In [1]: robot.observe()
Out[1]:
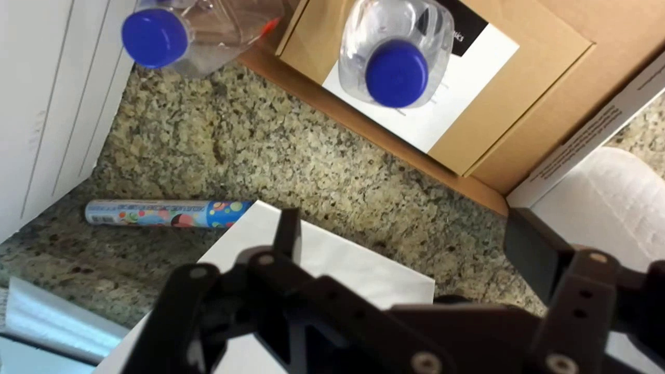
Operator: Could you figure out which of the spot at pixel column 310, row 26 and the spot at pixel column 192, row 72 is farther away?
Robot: spot at pixel column 310, row 26
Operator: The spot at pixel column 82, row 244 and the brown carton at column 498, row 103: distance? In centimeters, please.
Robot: 52
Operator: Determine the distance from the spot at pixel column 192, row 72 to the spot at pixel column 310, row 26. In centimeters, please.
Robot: 13
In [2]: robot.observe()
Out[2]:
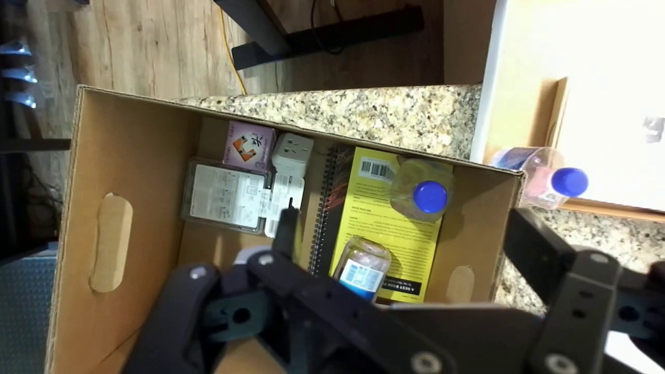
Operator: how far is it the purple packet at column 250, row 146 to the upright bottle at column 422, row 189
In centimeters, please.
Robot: 26
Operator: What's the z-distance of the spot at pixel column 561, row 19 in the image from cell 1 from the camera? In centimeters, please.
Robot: 32
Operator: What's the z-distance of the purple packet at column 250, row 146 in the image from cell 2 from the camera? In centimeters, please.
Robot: 52
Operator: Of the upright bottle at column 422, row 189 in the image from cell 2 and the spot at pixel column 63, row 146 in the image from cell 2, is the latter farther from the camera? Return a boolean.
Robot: True
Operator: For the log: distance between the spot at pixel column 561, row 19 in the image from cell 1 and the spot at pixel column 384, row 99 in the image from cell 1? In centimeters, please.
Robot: 23
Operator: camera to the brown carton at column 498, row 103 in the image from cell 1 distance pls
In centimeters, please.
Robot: 36
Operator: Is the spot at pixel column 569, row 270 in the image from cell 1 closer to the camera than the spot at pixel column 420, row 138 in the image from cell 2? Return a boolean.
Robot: True
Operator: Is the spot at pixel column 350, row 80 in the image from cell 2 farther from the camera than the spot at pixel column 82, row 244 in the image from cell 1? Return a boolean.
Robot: True
